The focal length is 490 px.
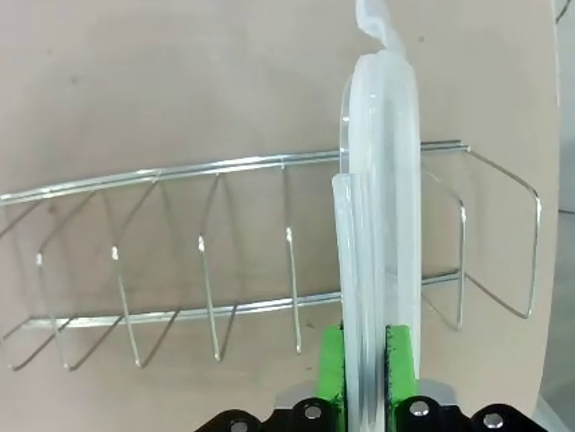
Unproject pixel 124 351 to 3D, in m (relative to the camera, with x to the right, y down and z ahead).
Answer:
(-0.113, 0.092, 0.313)

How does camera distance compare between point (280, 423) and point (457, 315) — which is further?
point (457, 315)

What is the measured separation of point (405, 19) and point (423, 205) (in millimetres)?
115

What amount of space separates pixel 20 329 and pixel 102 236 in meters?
0.102

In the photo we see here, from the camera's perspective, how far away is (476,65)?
0.899ft

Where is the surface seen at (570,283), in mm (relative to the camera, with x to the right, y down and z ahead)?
(856, 210, 1295)

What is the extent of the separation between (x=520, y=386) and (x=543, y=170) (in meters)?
0.172

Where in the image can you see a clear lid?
(376,222)

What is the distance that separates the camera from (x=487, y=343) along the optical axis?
1.058 ft

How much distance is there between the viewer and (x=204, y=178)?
286 millimetres

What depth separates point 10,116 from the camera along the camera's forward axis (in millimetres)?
271

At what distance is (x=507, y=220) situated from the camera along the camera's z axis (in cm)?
30.0

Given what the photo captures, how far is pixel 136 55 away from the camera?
266 millimetres

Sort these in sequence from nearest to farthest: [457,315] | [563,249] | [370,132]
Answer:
[370,132]
[457,315]
[563,249]

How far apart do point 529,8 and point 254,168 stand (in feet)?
0.670

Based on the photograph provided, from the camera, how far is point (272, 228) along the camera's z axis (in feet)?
0.968

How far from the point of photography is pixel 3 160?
27.8cm

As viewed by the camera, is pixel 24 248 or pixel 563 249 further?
pixel 563 249
